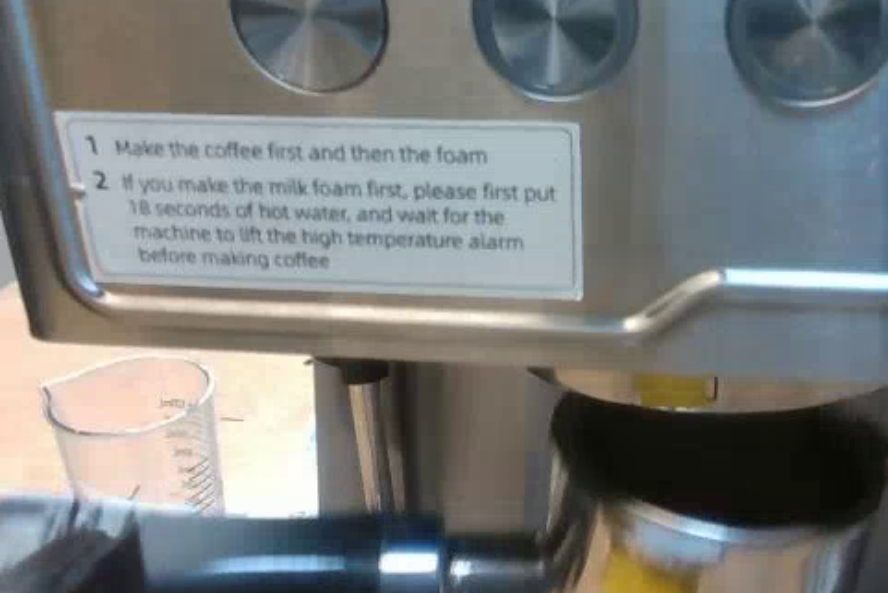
How long is the printed instruction label located at (440, 209) at its longest point?
Looks like 0.070 meters.

What's the straight distance from the printed instruction label located at (440, 209) over to the stainless espresso machine located at (665, 193)?
My estimate is 0.030 meters.

I'm about to grab the printed instruction label located at (440, 209). How wide is it?
Just about 0.024 meters.

